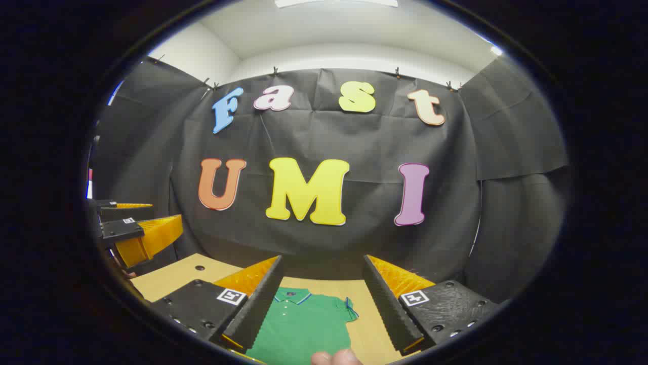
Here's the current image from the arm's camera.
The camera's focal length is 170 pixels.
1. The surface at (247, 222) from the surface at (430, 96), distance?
52.2 inches
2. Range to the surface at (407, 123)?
28.1 inches
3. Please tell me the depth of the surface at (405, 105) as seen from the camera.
28.9 inches
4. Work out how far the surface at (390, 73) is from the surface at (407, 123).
19.9 inches
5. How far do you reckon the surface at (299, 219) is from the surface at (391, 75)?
45.8 inches
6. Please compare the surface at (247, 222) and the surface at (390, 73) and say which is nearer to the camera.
the surface at (247, 222)
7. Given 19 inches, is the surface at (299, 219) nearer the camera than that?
nope
